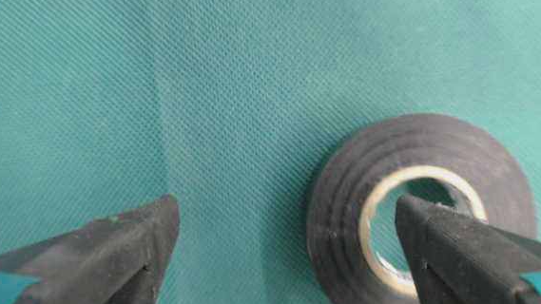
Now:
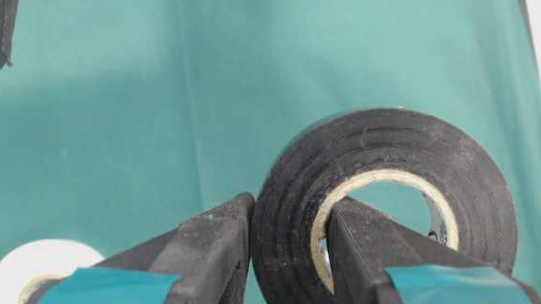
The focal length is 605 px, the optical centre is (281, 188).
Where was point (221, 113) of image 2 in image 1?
[206, 16]
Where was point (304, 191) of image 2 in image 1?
moved
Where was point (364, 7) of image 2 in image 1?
out of view
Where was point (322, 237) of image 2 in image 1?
moved
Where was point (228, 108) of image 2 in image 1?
[223, 6]
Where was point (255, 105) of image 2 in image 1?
[280, 2]
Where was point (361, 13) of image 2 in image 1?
out of view
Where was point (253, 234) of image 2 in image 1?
moved
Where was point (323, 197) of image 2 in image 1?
moved
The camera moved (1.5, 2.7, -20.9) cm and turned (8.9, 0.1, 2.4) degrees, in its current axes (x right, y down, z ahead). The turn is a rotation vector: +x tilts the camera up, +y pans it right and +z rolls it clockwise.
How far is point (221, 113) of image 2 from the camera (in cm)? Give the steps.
In image 1: (206, 16)
Lens distortion: small
Without the rotation = (206, 16) rotated by (-8.9, -0.1, -2.4) degrees = (202, 117)
Disparity in x = 202 - 221 = -19 px
Pixels from centre = 202 - 281 = -79 px
Depth = (focal length × move right - pixels from centre × move ahead) / disparity = (605 × 1.5 - (-79) × (-20.9)) / (-19) = (907.5 - 1651.1) / (-19) = -743.6 / (-19) = 39.1 cm
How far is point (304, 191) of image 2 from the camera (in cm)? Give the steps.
In image 1: it moved, so can't triangulate
Depth by eye ≈ 14.1 cm
